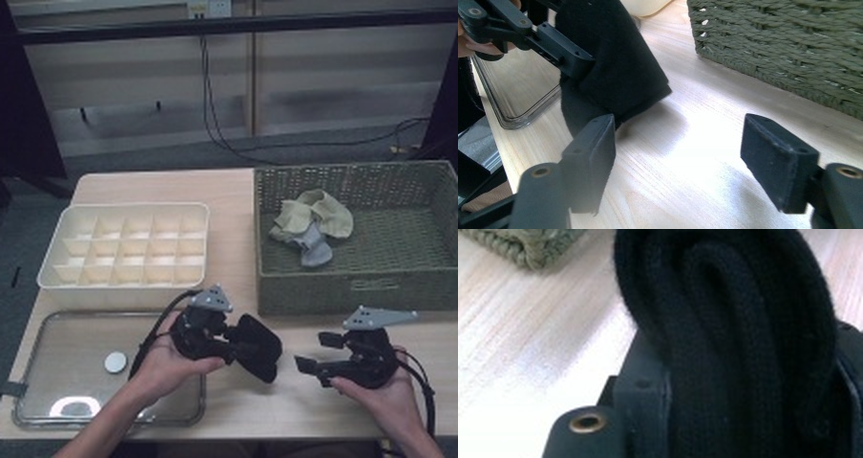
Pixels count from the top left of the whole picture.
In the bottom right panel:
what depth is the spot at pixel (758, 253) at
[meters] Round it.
Maybe 0.07 m.
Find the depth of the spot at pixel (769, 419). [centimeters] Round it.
About 6 cm from the camera.
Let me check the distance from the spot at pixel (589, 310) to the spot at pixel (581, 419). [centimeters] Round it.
About 9 cm.
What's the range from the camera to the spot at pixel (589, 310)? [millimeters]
161 mm from the camera.
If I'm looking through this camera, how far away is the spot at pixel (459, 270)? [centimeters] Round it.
It's about 16 cm away.
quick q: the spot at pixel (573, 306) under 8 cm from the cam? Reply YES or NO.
NO
